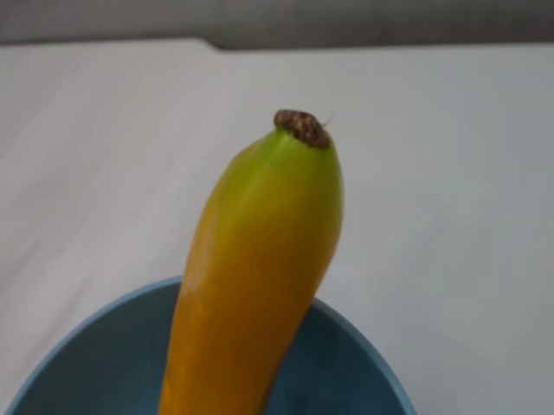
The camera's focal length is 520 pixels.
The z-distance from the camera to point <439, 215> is 13 inches.
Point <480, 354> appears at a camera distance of 11 inches.
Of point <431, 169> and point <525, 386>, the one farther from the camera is point <431, 169>.
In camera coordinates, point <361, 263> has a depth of 13 inches.
